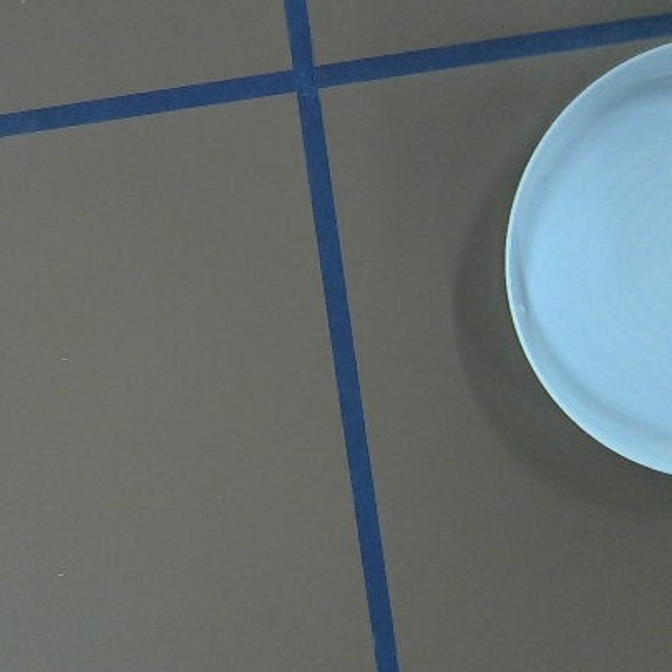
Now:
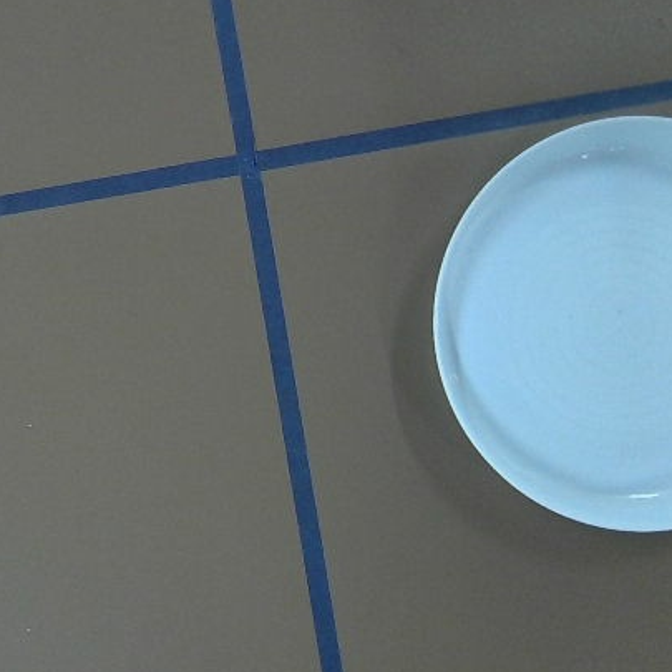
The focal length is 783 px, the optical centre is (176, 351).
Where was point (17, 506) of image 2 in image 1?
[48, 446]
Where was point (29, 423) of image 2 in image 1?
[62, 358]
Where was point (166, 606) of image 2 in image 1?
[207, 554]
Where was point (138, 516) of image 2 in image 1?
[178, 459]
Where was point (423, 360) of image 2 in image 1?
[489, 298]
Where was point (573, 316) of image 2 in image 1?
[652, 252]
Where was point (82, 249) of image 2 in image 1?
[122, 170]
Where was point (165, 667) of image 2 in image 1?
[204, 618]
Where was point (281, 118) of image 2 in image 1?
[342, 30]
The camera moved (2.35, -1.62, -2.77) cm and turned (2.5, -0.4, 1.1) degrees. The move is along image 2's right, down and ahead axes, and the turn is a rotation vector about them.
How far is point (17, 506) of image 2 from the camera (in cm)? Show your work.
Same point in image 1: (48, 446)
Lens distortion: small
Without the rotation = (48, 446) rotated by (-2.5, 0.4, -1.1) degrees = (55, 483)
Shift in x = 55 - 17 = 38 px
Pixels from centre = 55 - 176 = -121 px
Depth = (focal length × move right - pixels from centre × move ahead) / shift = (783 × 2.35 - (-121) × (-2.77)) / 38 = (1840.05 - 335.17) / 38 = 1504.88 / 38 = 39.6 cm
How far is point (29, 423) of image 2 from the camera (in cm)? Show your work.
Same point in image 1: (62, 358)
Lens distortion: small
Without the rotation = (62, 358) rotated by (-2.5, 0.4, -1.1) degrees = (68, 394)
Shift in x = 68 - 29 = 39 px
Pixels from centre = 68 - 176 = -108 px
Depth = (focal length × move right - pixels from centre × move ahead) / shift = (783 × 2.35 - (-108) × (-2.77)) / 39 = (1840.05 - 299.16) / 39 = 1540.89 / 39 = 39.5 cm
